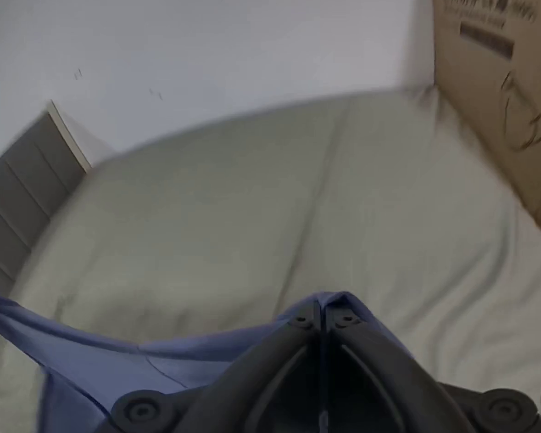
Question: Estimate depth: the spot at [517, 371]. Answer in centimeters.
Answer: It's 15.8 cm away.

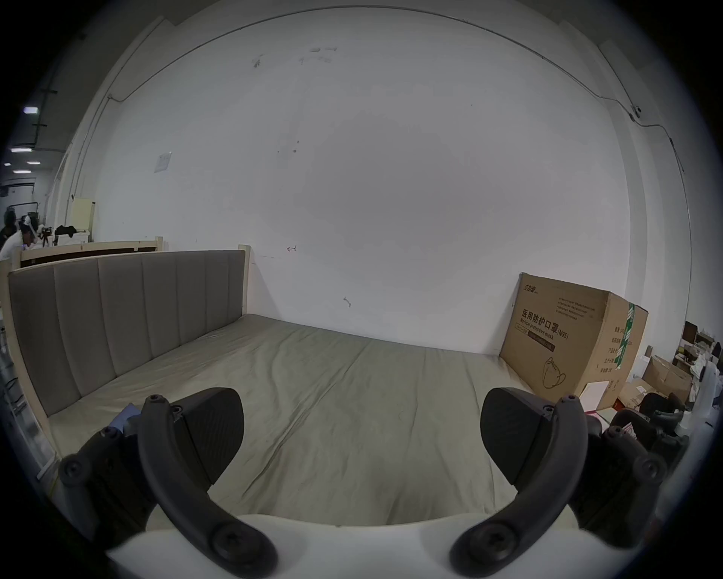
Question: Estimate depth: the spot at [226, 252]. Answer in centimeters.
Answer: It's 88.8 cm away.

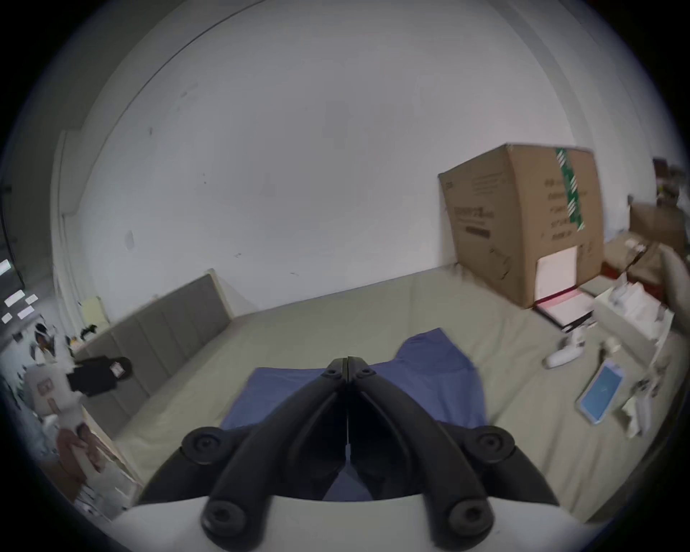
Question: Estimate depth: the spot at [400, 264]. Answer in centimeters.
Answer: It's 109.4 cm away.

